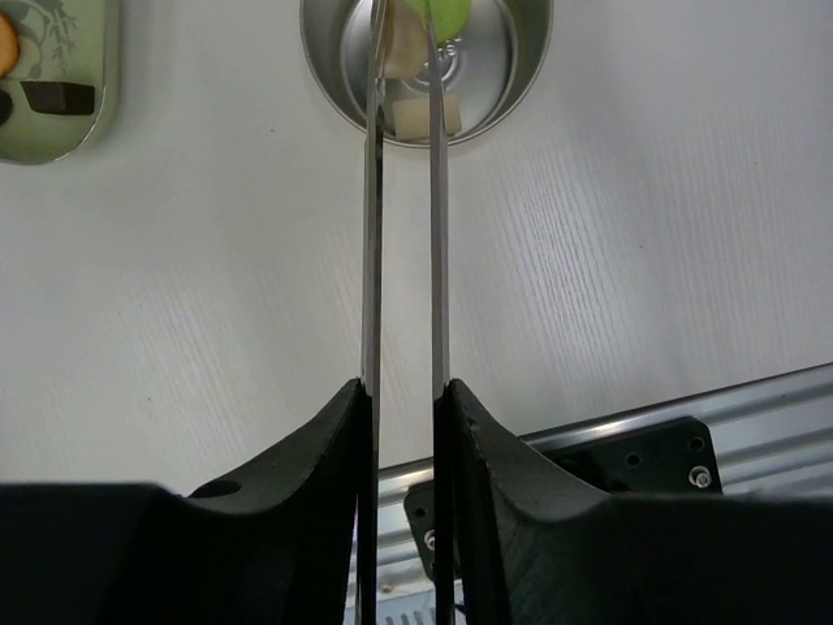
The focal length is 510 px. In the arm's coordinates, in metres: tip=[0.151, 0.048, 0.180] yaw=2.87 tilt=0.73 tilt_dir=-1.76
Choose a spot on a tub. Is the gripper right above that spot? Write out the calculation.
Tub: pixel (523, 67)
Going straight down, the gripper lands at: (426, 309)
Error right in the image ≈ 0.049 m
Error up in the image ≈ 0.132 m
Image right, in the arm's axes = (cos(yaw), sin(yaw)) = (cos(2.87), sin(2.87)) = (-0.963, 0.268)
Image up, in the arm's axes = (-sin(yaw), cos(yaw)) = (-0.268, -0.963)
Move = error right × image right + error up × image up = 0.049 × (-0.963, 0.268) + 0.132 × (-0.268, -0.963) = (-0.083, -0.114) m
Target = tip + move = (0.151, 0.048) + (-0.083, -0.114) = (0.068, -0.066) m
Distance to move = √((-0.083)² + (-0.114)²) = 0.141 m
Lined up (within 0.02 m)? 0.141 ≥ 0.02, so no
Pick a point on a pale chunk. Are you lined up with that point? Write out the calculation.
Pale chunk: pixel (417, 120)
Going straight down, the gripper lands at: (426, 309)
Error right in the image ≈ -0.006 m
Error up in the image ≈ 0.106 m
Image right, in the arm's axes = (cos(yaw), sin(yaw)) = (cos(2.87), sin(2.87)) = (-0.963, 0.268)
Image up, in the arm's axes = (-sin(yaw), cos(yaw)) = (-0.268, -0.963)
Move = error right × image right + error up × image up = -0.006 × (-0.963, 0.268) + 0.106 × (-0.268, -0.963) = (-0.023, -0.104) m
Target = tip + move = (0.151, 0.048) + (-0.023, -0.104) = (0.128, -0.056) m
Distance to move = √((-0.023)² + (-0.104)²) = 0.107 m
Lined up (within 0.02 m)? 0.107 ≥ 0.02, so no
